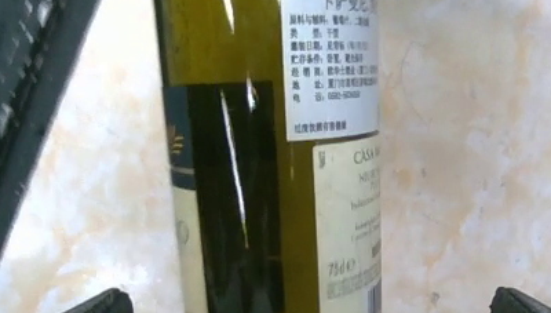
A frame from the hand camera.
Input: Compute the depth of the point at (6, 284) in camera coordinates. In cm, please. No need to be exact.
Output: ~36 cm
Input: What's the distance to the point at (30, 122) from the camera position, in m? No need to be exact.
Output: ~0.35 m
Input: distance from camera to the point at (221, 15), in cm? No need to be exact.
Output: ~18 cm
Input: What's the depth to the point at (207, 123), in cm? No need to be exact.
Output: ~19 cm
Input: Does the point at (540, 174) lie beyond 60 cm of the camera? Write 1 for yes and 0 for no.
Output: 0
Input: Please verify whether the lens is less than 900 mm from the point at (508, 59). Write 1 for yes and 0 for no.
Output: 1
